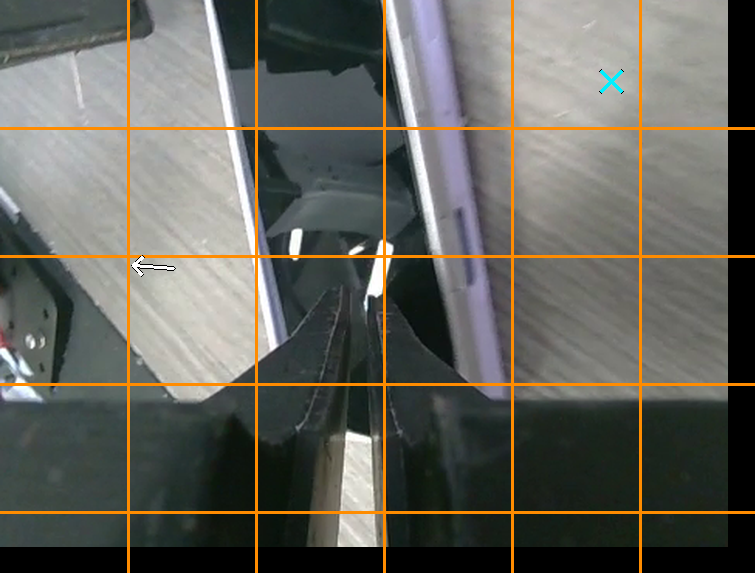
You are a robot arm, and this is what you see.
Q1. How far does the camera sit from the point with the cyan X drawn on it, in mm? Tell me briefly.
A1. Approximately 122 millimeters.

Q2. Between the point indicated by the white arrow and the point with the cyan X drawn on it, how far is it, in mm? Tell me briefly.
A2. Estimated: 215 millimeters.

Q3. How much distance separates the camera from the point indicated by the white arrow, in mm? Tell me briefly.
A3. I'd say 268 millimeters.

